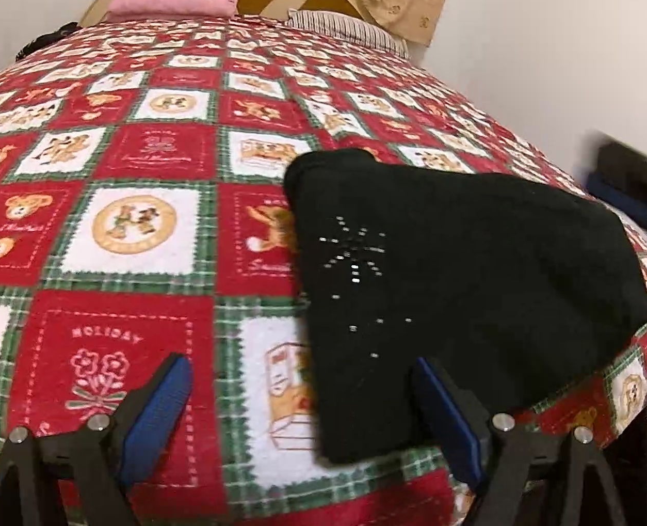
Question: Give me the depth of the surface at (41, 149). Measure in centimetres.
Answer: 18

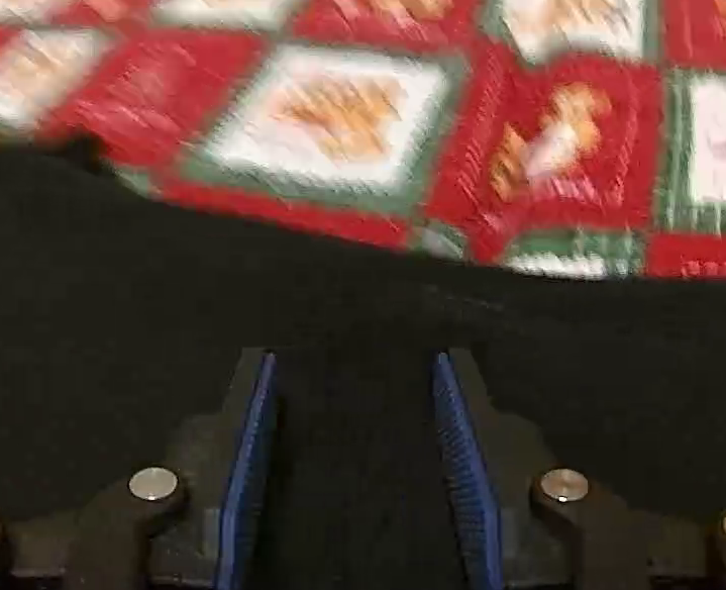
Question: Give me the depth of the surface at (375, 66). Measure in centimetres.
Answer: 25

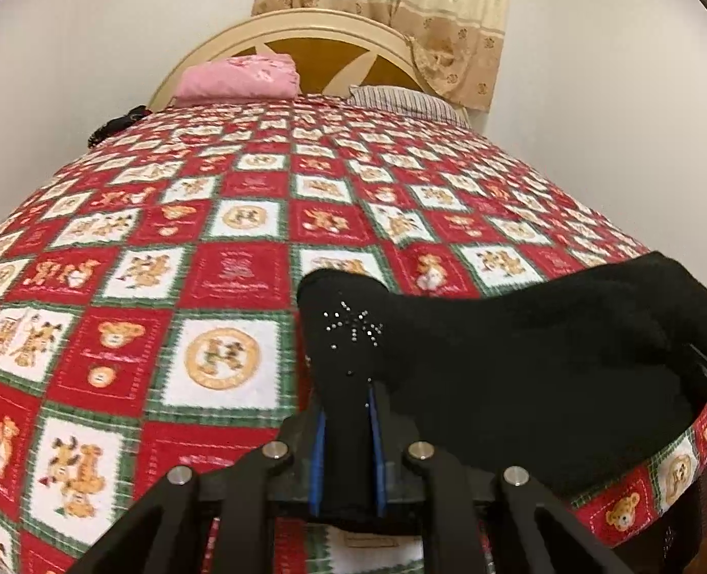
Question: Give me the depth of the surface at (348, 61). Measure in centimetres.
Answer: 141

